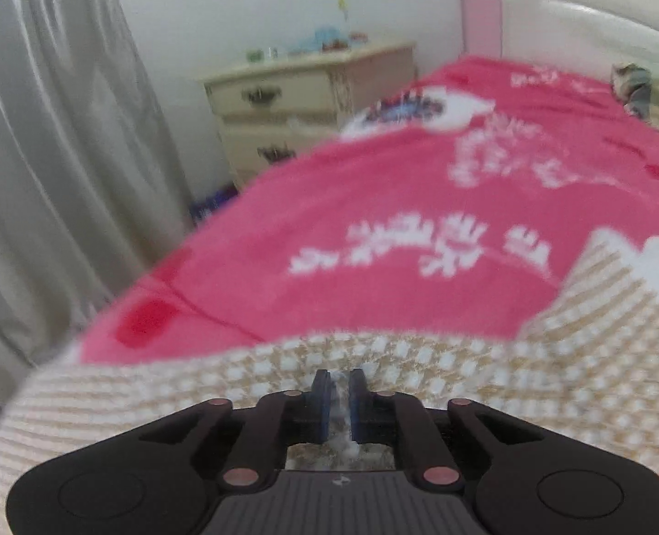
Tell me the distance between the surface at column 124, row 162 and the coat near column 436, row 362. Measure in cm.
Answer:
My estimate is 100.8cm.
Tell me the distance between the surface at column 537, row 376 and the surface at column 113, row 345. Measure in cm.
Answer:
My estimate is 23.4cm.
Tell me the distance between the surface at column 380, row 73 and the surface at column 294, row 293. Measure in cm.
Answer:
My estimate is 76.1cm.
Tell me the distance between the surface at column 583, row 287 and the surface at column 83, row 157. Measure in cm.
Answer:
My estimate is 105.6cm.
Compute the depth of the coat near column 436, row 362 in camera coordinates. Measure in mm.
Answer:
Its depth is about 122mm.
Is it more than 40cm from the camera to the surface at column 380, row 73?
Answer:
Yes
